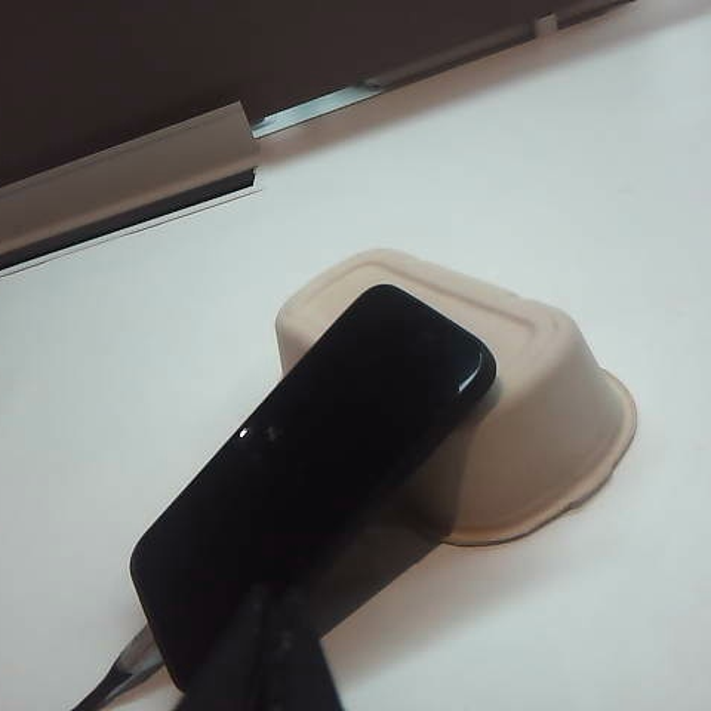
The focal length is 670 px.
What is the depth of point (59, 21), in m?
0.66
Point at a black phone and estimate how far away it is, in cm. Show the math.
Location: (394, 374)
Endpoints: (155, 638), (445, 317)
Apparent size = √((445 − 155)² + (638 − 317)²) = 433 px
Physical size ≈ 16.1 cm
Depth = focal length × physical size / apparent size = 670 × 16.1 / 433 = 24.9 cm
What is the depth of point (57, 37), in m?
0.67
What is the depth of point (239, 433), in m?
0.28
